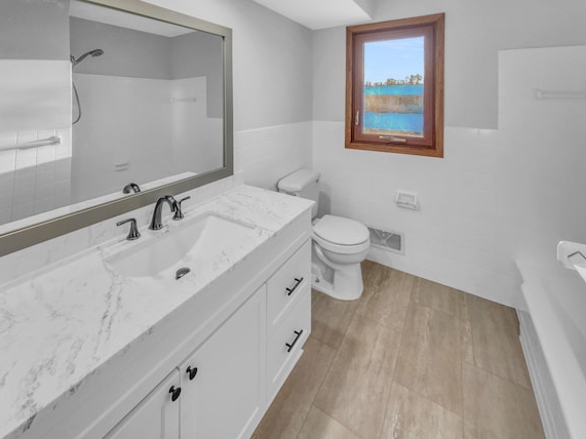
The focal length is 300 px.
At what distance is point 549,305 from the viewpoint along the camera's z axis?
1608 mm

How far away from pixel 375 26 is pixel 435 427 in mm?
2545

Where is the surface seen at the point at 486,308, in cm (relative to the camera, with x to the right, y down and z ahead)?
(135, 62, 207)

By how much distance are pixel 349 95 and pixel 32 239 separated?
223 centimetres

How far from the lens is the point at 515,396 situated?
1.44 metres

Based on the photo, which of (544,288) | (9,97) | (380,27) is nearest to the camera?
(9,97)

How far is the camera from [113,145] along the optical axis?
1.22 meters

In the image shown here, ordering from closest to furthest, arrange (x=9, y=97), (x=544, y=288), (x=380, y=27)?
(x=9, y=97), (x=544, y=288), (x=380, y=27)

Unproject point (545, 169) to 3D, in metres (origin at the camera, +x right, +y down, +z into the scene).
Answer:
(1.53, -0.30, 1.78)

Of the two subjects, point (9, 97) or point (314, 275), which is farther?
point (314, 275)

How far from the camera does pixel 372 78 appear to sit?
7.86 feet

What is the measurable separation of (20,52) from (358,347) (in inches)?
76.4

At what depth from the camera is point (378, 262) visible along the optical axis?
104 inches

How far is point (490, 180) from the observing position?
1982mm

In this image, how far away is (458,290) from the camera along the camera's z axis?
2.26 metres

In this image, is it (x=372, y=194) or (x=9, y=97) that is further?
(x=372, y=194)

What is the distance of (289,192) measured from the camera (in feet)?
7.14

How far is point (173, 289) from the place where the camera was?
86cm

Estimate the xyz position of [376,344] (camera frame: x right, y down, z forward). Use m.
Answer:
(0.50, 0.74, 1.79)

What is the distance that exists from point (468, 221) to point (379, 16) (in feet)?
5.40

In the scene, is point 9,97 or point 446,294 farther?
point 446,294

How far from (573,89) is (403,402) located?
191cm

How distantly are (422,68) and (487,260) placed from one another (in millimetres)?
1466
